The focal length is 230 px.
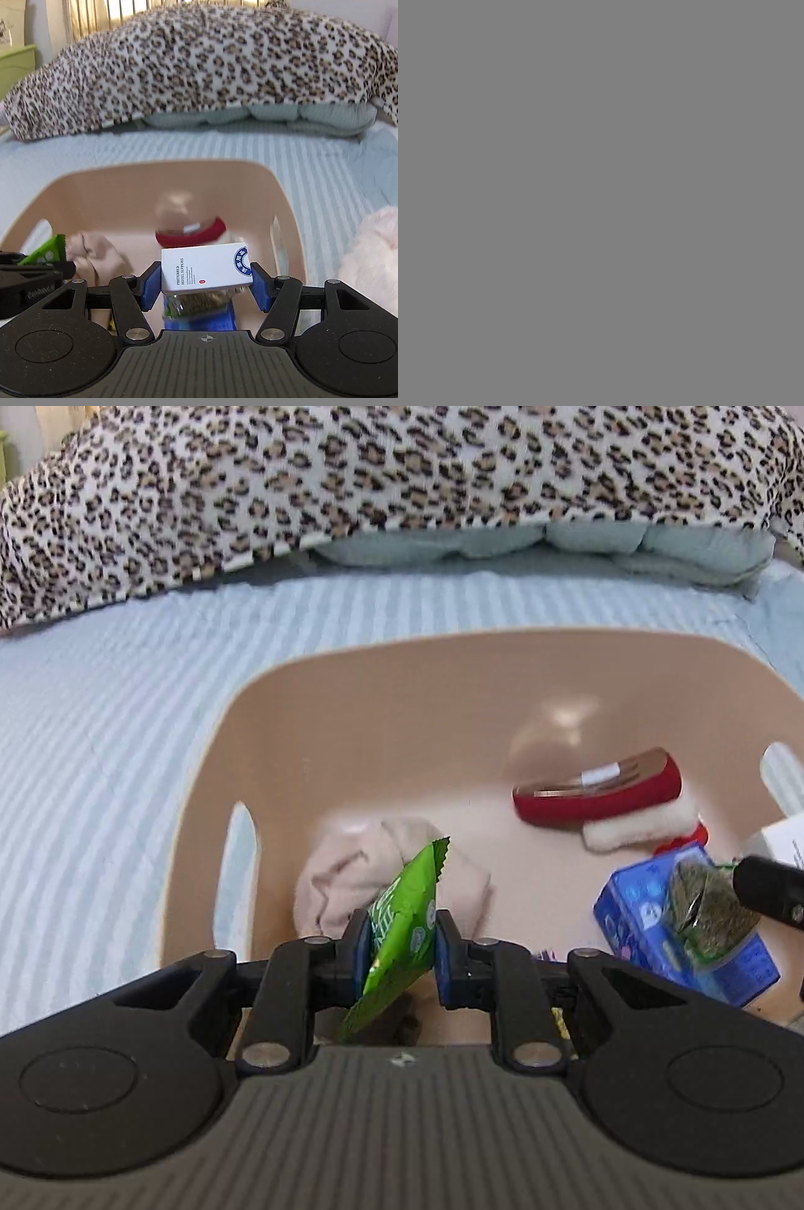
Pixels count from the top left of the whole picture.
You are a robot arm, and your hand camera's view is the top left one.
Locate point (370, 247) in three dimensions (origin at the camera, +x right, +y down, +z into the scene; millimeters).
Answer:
(161, 43, 167)

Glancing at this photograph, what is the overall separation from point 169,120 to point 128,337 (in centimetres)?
61.0

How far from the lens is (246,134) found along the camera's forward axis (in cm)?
56.6

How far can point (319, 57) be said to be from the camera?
1.349 feet

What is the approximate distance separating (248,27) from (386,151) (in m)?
0.449

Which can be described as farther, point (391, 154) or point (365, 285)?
point (391, 154)

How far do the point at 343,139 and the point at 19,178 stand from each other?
91.4 cm

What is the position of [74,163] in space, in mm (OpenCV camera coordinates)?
(-319, -96, 525)

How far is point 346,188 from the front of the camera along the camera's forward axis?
0.378 metres

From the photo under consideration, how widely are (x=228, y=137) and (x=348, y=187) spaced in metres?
0.307

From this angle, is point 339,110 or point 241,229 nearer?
point 241,229

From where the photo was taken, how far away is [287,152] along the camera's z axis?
476mm

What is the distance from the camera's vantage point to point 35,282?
0.118m

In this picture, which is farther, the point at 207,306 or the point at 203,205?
the point at 203,205

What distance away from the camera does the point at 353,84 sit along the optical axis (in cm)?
40.7

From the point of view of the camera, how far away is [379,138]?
449mm

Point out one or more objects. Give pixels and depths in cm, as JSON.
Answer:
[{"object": "beige plastic basket", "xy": [282, 197], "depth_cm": 20.3}, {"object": "leopard-print blanket", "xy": [208, 70], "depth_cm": 48.6}]

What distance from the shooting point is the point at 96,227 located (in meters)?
0.327
